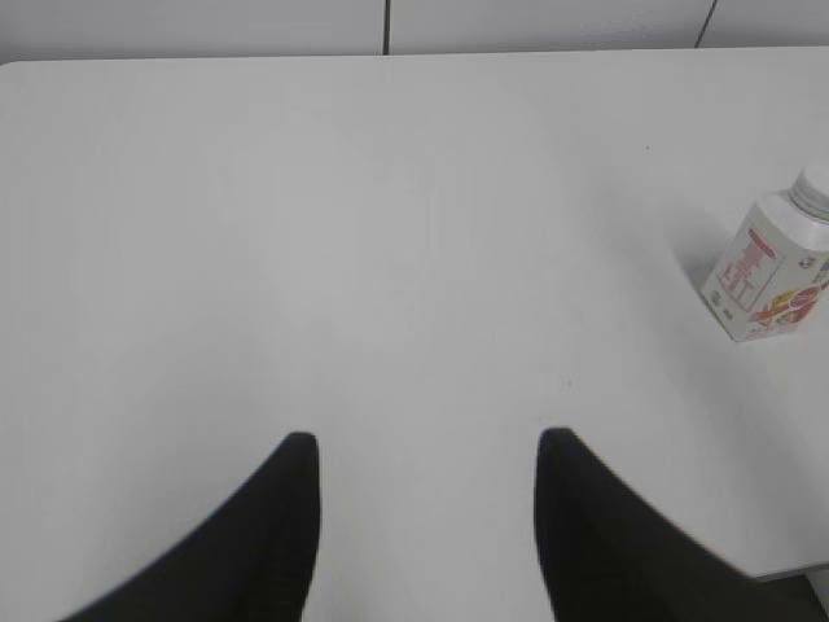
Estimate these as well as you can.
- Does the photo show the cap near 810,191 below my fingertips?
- no
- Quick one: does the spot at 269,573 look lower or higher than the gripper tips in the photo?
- lower
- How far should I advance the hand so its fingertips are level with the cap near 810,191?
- 289 mm
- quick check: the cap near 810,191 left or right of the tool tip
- right
